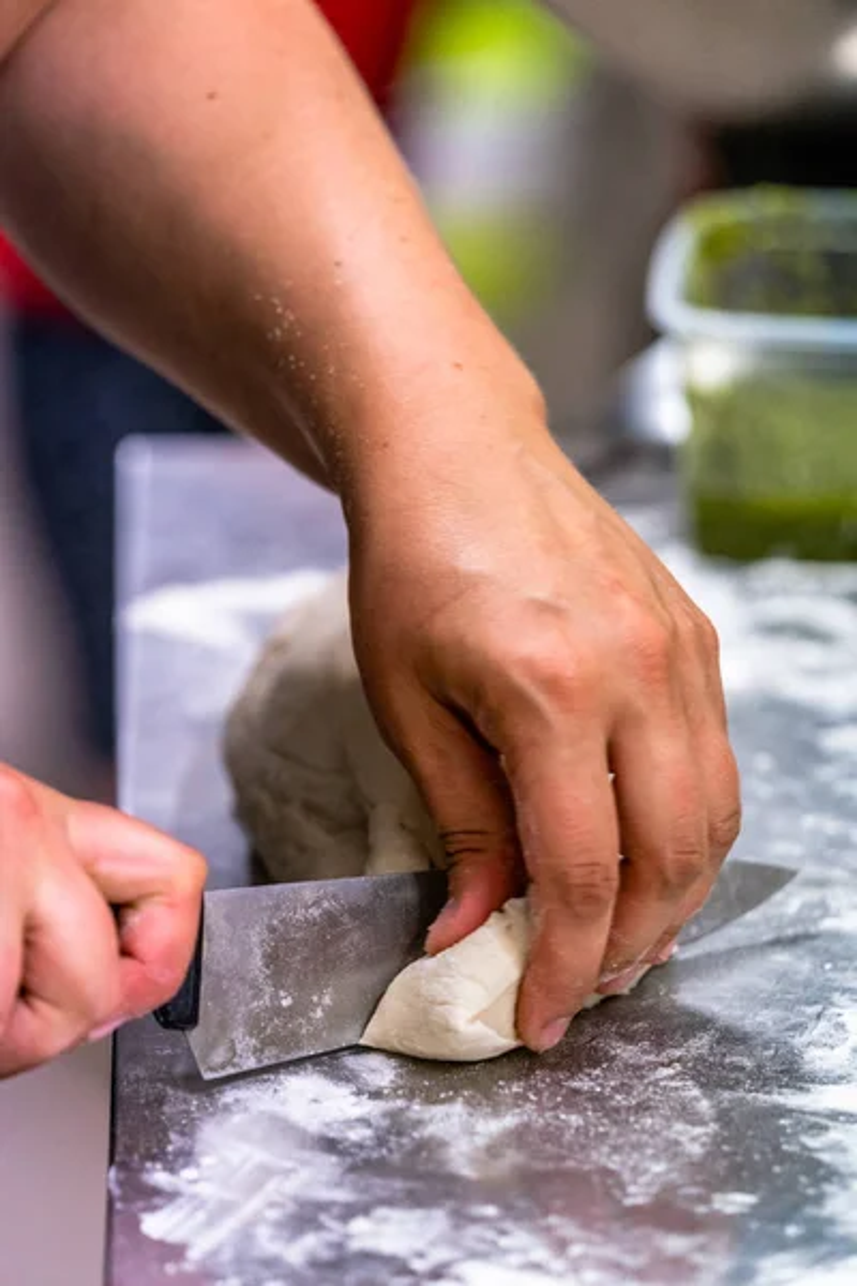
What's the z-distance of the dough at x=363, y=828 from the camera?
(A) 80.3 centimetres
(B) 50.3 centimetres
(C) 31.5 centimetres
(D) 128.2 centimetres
A
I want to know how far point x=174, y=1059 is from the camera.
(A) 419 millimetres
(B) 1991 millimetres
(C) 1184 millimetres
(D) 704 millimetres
D
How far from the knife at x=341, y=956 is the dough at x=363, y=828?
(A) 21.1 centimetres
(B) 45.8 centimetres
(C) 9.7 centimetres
C
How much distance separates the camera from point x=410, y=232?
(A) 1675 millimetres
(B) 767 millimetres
B
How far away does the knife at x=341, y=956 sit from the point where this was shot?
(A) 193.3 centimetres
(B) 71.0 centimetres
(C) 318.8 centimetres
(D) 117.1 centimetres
B
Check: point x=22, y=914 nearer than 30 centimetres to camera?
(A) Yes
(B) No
B
